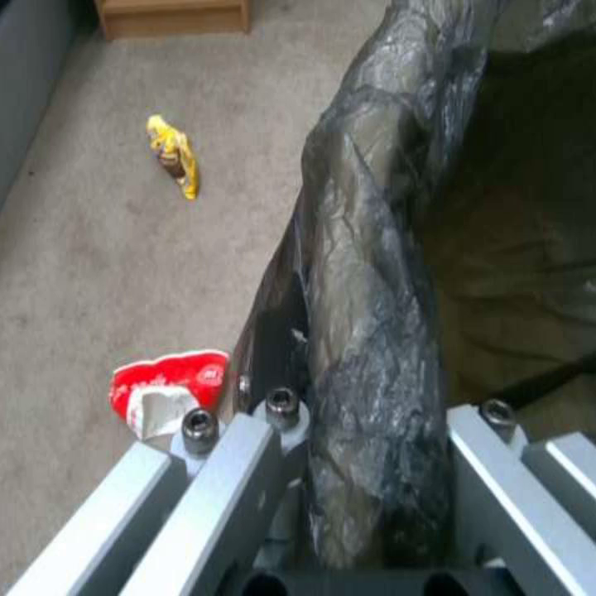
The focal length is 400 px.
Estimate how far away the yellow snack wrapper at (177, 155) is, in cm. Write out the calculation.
Real span ≈ 16.4 cm
Edge pixels: (152, 116), (197, 186)
Apparent span = √((197 - 152)² + (186 - 116)²) = 83 px
Depth = focal length · real span / apparent span = 400 · 16.4 / 83 = 79.0 cm
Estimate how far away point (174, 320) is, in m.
0.612
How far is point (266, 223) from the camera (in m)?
0.697
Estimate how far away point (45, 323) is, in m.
0.620
